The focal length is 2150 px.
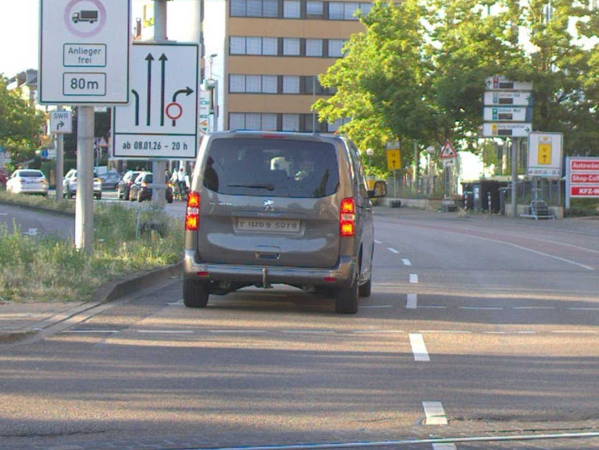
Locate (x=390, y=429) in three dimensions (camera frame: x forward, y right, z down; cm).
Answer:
(1313, 55, 124)

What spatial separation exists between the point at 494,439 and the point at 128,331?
7942 millimetres

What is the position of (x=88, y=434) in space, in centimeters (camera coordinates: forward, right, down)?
(1262, -124, 122)

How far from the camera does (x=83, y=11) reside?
2889 cm

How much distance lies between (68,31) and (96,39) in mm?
395

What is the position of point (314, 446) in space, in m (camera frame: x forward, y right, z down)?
(12.42, 0.09, 1.27)

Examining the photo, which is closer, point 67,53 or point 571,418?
point 571,418

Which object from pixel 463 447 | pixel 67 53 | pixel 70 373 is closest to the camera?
pixel 463 447

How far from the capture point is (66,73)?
94.8 ft

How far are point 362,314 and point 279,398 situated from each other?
7344 mm

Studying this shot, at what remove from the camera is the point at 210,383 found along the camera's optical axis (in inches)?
621

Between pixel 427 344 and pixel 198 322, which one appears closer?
pixel 427 344

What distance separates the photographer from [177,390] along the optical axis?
15.1m

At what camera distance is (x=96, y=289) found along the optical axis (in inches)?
947

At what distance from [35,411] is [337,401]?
2.11 m

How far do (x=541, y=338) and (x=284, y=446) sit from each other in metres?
9.08

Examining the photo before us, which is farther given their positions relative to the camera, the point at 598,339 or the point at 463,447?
the point at 598,339

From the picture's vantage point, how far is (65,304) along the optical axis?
2289 centimetres

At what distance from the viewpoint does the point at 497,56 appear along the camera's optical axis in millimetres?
79406

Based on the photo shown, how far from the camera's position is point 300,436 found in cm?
1291

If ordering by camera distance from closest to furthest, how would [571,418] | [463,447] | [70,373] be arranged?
[463,447]
[571,418]
[70,373]

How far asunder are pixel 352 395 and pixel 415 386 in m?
0.89

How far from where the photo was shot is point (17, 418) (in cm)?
1337
